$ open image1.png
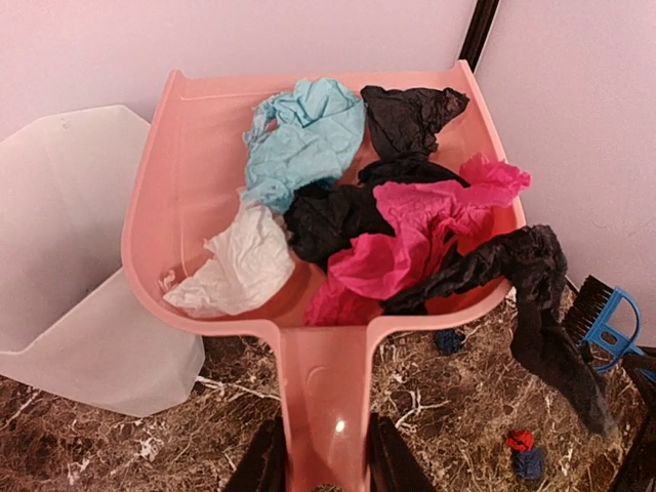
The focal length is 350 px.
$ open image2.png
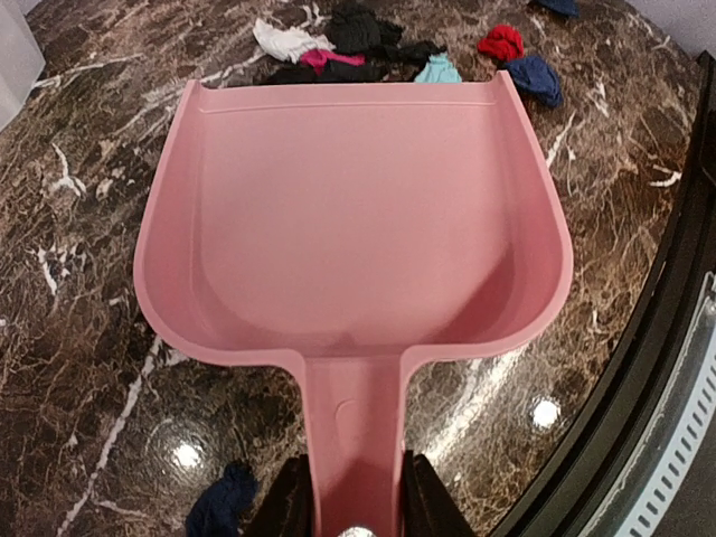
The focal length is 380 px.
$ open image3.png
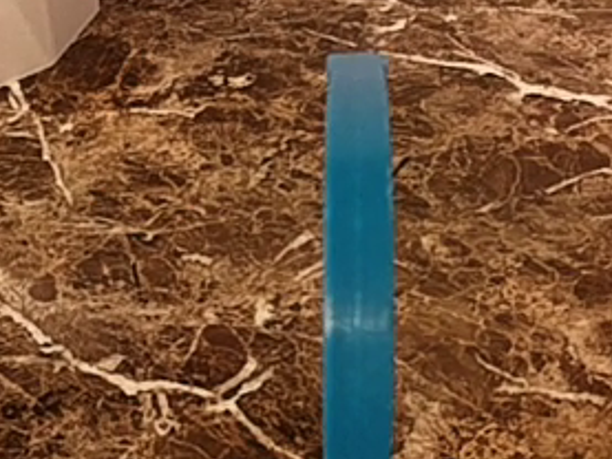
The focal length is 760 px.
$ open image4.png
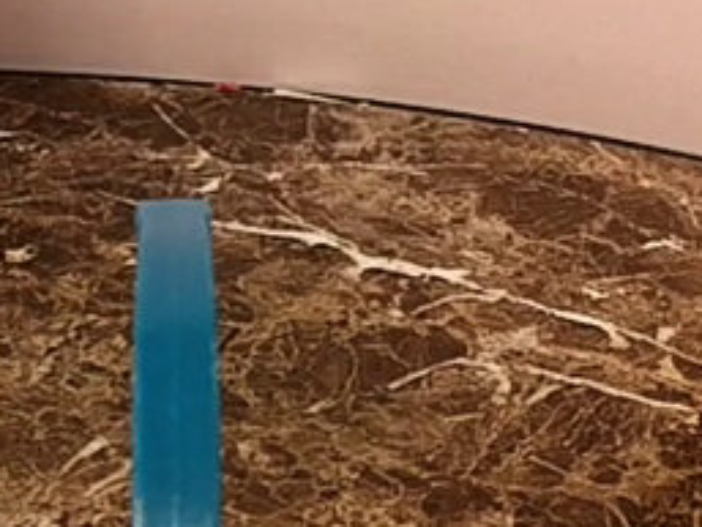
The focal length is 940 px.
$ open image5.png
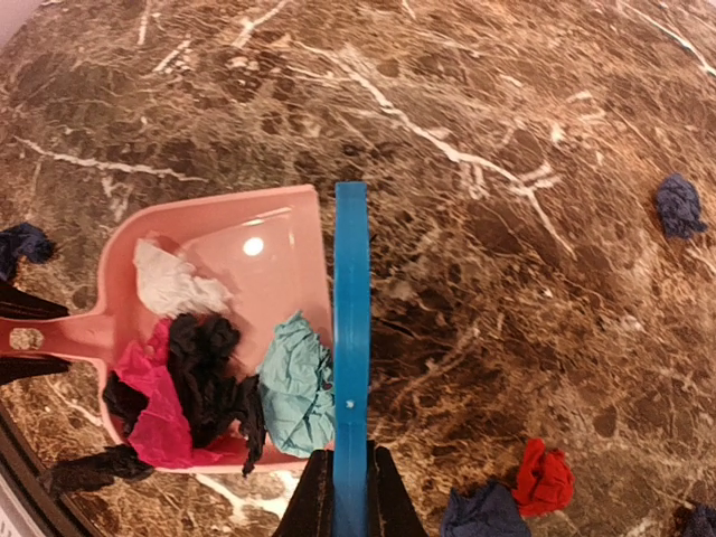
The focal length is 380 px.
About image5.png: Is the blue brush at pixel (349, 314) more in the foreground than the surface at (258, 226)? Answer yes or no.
Yes
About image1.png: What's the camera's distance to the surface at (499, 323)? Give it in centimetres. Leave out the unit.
48.6
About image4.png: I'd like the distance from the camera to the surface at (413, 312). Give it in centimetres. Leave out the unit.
44.4
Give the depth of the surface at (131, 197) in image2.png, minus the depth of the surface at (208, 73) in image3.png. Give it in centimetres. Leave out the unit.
-23.6
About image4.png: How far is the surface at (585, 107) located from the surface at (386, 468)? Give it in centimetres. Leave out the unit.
33.0
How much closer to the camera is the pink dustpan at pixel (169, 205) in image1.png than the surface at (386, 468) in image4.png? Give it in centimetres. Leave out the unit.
24.0
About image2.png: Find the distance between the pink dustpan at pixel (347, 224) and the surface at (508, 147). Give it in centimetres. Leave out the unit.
7.2
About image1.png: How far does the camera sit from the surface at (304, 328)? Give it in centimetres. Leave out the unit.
9.8
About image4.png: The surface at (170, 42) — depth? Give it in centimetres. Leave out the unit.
58.9
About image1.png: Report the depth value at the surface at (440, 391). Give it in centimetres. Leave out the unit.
41.6
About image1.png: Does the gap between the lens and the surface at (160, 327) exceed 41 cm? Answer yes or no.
No
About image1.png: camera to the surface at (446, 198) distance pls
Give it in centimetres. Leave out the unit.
9.6
